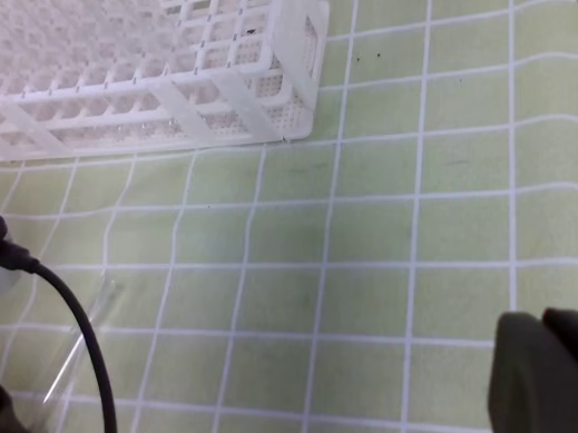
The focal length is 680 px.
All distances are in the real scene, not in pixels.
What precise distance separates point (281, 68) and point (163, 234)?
122 mm

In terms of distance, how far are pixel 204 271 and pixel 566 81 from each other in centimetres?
22.0

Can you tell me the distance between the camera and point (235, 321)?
1.191ft

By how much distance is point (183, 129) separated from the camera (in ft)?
1.360

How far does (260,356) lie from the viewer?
349 mm

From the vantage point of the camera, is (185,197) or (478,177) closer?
(478,177)

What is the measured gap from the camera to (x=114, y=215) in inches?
16.82

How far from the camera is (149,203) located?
0.422 m

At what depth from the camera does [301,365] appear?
339mm

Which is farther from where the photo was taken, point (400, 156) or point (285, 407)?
point (400, 156)

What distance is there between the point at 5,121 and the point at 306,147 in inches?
7.95

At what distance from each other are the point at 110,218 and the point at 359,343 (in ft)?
0.606

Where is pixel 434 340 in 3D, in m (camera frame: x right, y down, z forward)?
(0.069, 0.059, 0.322)

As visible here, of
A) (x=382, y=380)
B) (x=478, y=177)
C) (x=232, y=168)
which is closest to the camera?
(x=382, y=380)

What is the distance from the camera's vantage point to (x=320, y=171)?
1.275 feet

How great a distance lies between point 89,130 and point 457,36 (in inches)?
9.37

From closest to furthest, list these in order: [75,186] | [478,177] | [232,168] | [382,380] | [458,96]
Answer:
[382,380] < [478,177] < [458,96] < [232,168] < [75,186]

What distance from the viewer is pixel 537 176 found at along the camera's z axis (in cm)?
34.1

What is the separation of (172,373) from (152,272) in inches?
2.55

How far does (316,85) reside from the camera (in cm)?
41.2

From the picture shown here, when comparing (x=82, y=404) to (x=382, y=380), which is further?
(x=82, y=404)

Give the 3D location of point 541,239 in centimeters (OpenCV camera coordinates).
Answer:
(12.0, 1.1, 32.6)

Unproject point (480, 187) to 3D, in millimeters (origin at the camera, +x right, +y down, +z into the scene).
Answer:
(98, -15, 349)
